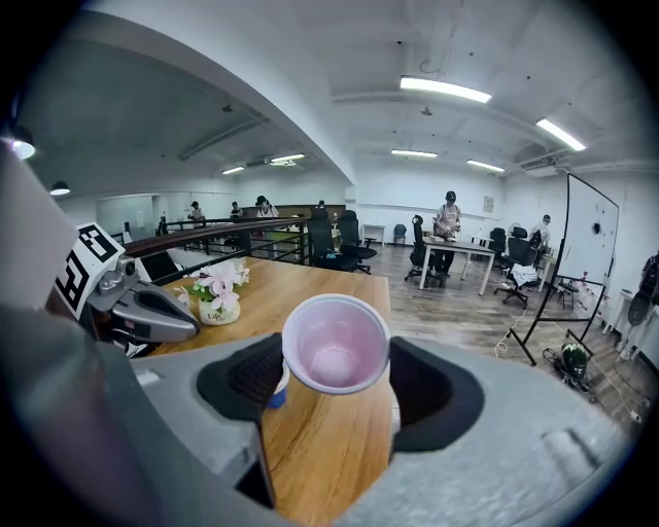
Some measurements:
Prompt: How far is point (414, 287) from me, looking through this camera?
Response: 2.39 m

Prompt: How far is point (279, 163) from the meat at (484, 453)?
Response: meat not found

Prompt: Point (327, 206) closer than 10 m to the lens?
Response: yes

